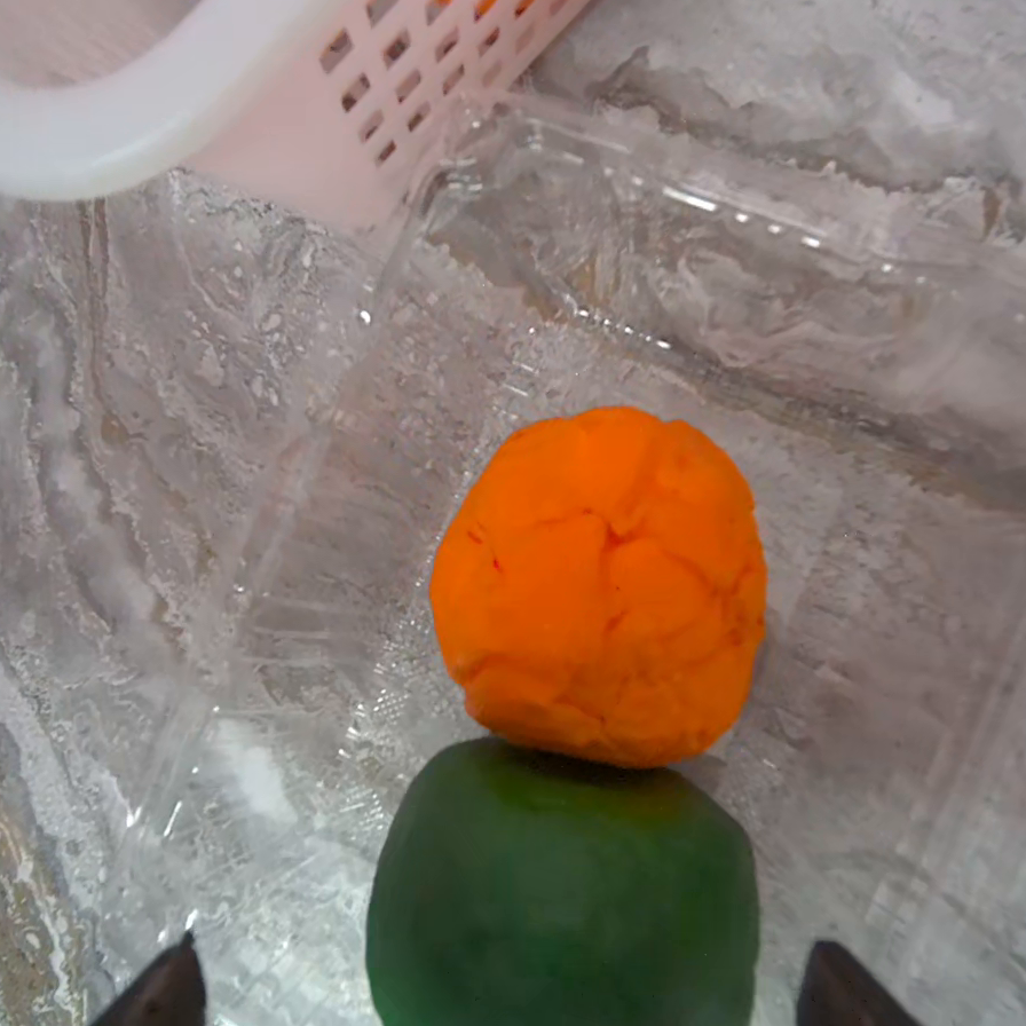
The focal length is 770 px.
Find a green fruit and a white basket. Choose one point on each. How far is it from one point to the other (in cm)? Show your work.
Green fruit: pixel (561, 910), depth ~ 11.6 cm
White basket: pixel (180, 65), depth ~ 10.0 cm
Offset across the image ~ 12.1 cm
Depth offset = 11.6 - 10.0 = 1.6 cm
Total distance = sqrt(offset across the image**2 + depth offset**2) = sqrt(12.1**2 + 1.6**2) = 12.2 cm
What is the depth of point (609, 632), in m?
0.128
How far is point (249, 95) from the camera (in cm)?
10.1
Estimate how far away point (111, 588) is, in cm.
21.7
